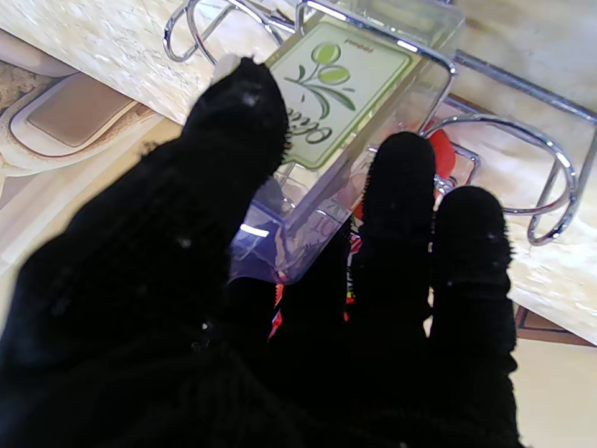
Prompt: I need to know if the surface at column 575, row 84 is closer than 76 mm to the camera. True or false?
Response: False.

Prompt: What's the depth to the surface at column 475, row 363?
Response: 10.0 cm.

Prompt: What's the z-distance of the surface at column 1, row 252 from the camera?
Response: 30.1 cm.

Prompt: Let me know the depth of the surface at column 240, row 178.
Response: 7.4 cm.

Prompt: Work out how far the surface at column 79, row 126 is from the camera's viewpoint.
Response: 36.1 cm.

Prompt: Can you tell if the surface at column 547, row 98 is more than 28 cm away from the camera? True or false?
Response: False.

